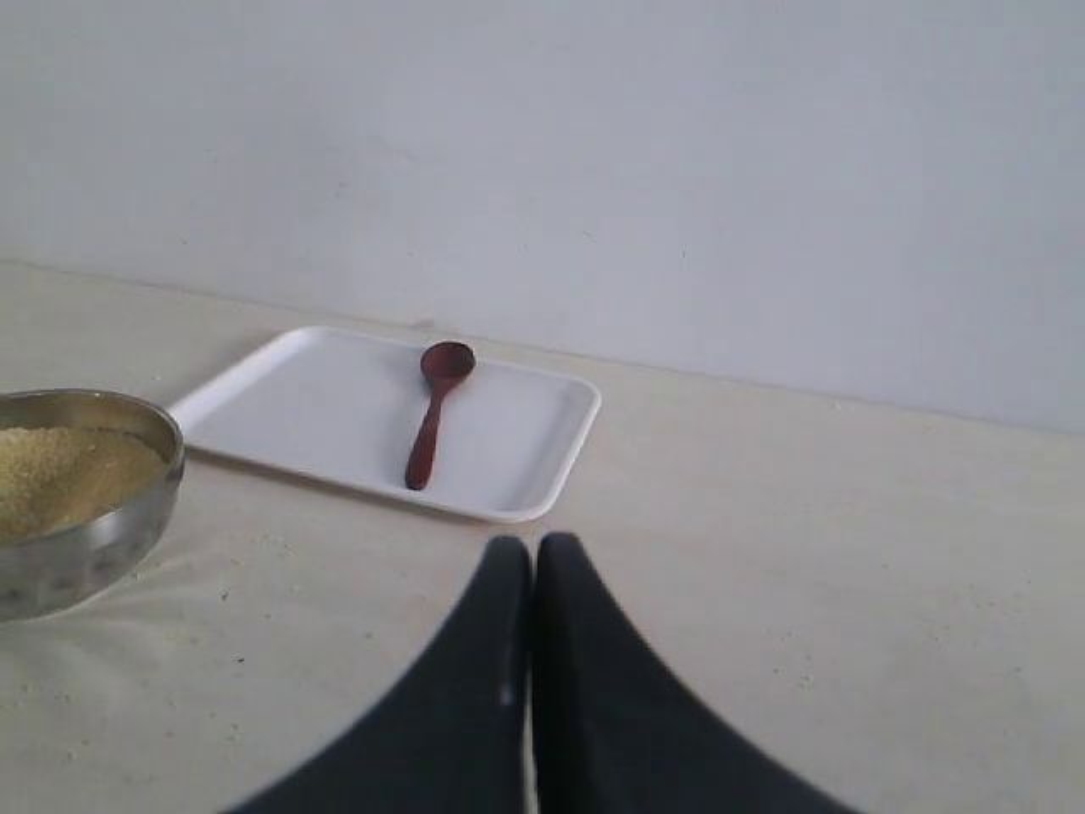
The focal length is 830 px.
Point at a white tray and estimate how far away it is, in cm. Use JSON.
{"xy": [326, 406], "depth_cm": 59.4}
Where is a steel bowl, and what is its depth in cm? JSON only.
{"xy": [51, 572], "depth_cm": 35.2}
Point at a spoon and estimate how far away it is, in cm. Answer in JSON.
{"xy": [446, 360], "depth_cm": 65.0}
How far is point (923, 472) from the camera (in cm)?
59.0
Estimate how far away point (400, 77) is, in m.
0.638
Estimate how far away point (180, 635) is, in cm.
39.1
